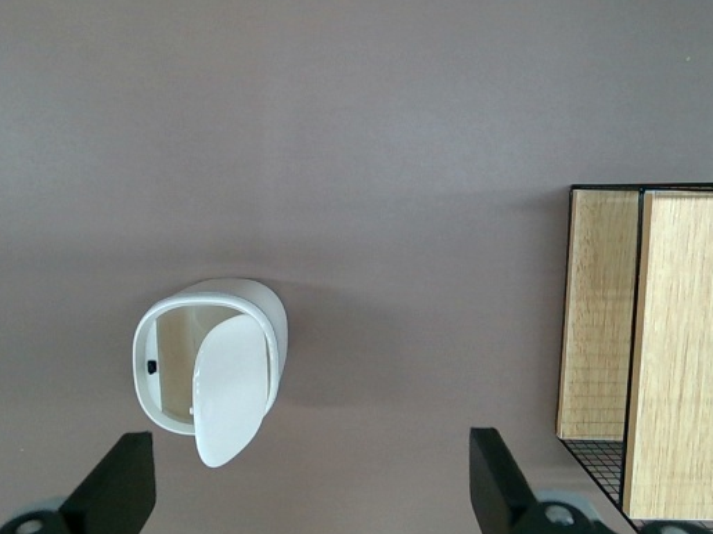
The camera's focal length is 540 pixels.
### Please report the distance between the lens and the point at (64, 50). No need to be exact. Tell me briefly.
Along the camera's viewing axis, the point at (64, 50) is 57 centimetres out.

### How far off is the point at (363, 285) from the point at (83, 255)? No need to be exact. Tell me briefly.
The point at (83, 255) and the point at (363, 285) are 32 centimetres apart.

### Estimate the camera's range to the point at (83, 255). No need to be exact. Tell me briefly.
Seen from the camera, the point at (83, 255) lies at a depth of 61 centimetres.

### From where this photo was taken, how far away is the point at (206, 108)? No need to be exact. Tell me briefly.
The point at (206, 108) has a depth from the camera of 58 centimetres.

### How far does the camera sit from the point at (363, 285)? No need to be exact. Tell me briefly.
The distance between the lens and the point at (363, 285) is 62 centimetres.

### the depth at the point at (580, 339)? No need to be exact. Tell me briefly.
From where the picture was taken, the point at (580, 339) is about 61 centimetres away.

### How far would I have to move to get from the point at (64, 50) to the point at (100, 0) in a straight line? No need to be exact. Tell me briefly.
The point at (64, 50) and the point at (100, 0) sit about 7 centimetres from each other.

